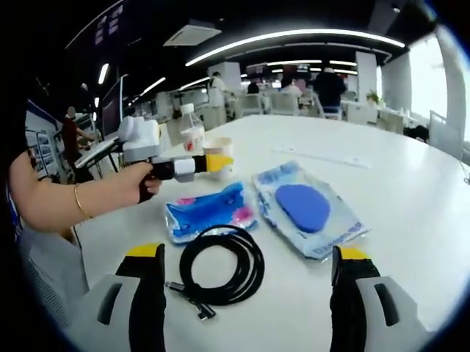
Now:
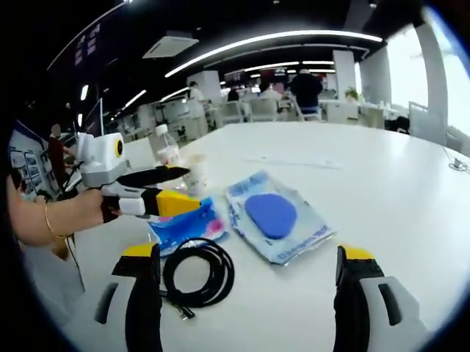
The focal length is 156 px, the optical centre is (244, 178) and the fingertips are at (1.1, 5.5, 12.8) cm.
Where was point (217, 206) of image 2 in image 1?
[246, 193]
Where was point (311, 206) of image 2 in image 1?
[343, 201]
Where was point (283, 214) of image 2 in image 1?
[316, 207]
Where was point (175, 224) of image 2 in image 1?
[197, 208]
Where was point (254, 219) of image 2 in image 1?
[285, 210]
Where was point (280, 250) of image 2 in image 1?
[315, 244]
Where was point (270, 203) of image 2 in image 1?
[302, 194]
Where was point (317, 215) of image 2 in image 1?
[350, 211]
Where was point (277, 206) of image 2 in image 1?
[309, 198]
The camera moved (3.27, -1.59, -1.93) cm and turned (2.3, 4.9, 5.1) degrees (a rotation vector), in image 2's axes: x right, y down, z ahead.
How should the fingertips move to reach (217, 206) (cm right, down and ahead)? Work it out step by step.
In image 1: (246, 193)
Lens distortion: small
Corrected for the turn = (246, 193) rotated by (-2.3, -4.9, -5.1) degrees = (234, 200)
Disparity in x = 234 - 217 = 17 px
Pixels from centre = 234 - 244 = -10 px
Depth = (focal length * move right - pixels from centre * move ahead) / disparity = (156 * 3.27 - (-10) * (-1.93)) / 17 = (510.12 - 19.3) / 17 = 490.82 / 17 = 28.9 cm
Right of the camera = (x - centre x) * depth / focal length = (217 - 244) * 28.9 / 156 = -5.0 cm
Down from the camera = (y - centre y) * depth / focal length = (206 - 178) * 28.9 / 156 = 5.2 cm
From the fingertips = (right, down, depth) - fingertips = (-5.0, 5.2, 28.9) - (1.1, 5.5, 12.8) = (-6.1, -0.3, 16.1) cm
Is that point where the fingertips would close? no
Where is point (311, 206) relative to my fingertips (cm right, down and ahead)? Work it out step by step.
In image 1: (343, 201)
Lens distortion: too large to triangulate
Depth by eye ≈ 24.7 cm
Right of the camera ≈ 11.4 cm
Down from the camera ≈ 4.8 cm
From the fingertips = (right, down, depth) - fingertips = (11.4, 4.8, 24.7) - (1.1, 5.5, 12.8) = (10.3, -0.7, 11.9) cm
Is that point where the fingertips would close? no
